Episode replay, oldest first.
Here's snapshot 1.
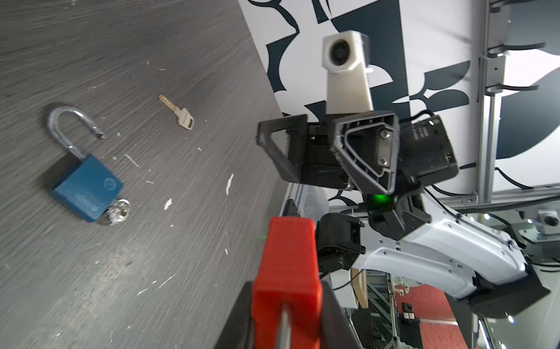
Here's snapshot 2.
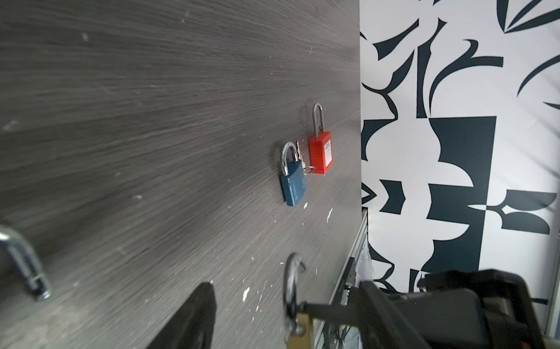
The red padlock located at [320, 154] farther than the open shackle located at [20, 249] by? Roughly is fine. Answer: approximately 9 inches
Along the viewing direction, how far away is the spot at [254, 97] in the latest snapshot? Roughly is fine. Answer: approximately 8 inches
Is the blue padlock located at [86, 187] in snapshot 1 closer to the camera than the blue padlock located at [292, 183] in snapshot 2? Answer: yes
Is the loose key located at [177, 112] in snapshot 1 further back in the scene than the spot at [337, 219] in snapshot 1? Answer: no
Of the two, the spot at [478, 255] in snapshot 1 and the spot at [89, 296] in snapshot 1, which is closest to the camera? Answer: the spot at [89, 296] in snapshot 1
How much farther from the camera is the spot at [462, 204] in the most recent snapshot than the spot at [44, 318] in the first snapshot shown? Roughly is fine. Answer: 18 inches
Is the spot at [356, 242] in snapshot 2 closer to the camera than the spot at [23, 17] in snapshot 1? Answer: no
